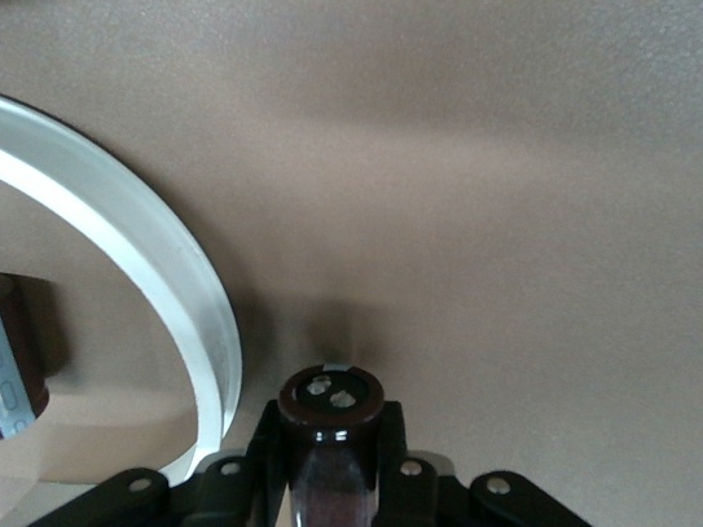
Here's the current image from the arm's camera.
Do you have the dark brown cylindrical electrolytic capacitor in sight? Yes.
